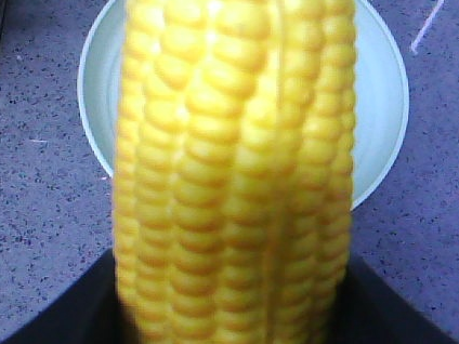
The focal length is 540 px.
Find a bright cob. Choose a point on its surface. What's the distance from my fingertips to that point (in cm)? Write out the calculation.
Where the fingertips would meet: pixel (234, 288), depth ≈ 12.0 cm
Bright cob: pixel (234, 167), depth ≈ 8.3 cm
Forward = object depth - fingertip depth = 8.3 - 12.0 = -3.7 cm
Right of the fingertips ≈ 0.0 cm
Down from the fingertips ≈ -2.8 cm
Straight-line distance = √(forward² + right² + down²) = √((-3.7)² + 0.0² + (-2.8)²) = 4.6 cm
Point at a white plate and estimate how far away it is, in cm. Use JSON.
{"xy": [380, 73], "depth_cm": 34.1}
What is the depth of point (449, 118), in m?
0.351
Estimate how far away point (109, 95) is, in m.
0.327
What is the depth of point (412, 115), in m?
0.350
